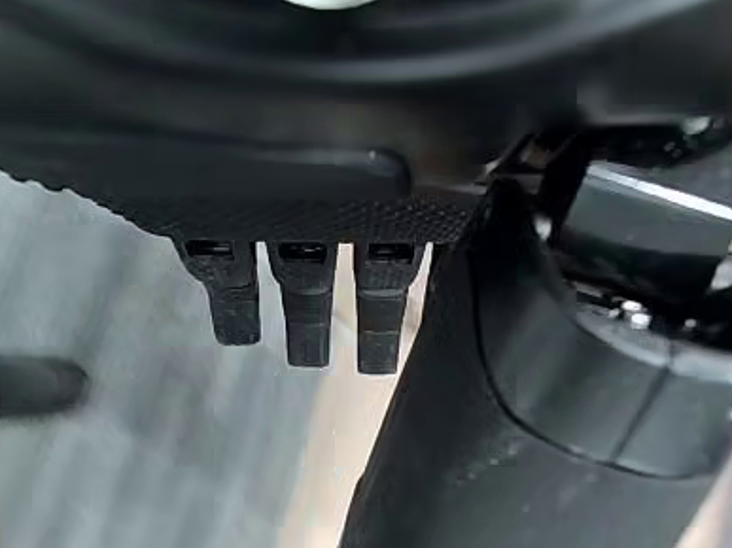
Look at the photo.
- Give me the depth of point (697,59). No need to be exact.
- Somewhere near 5 cm.
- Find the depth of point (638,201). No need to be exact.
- It's roughly 5 cm from the lens.
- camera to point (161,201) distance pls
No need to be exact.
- The camera is 8 cm from point (161,201).
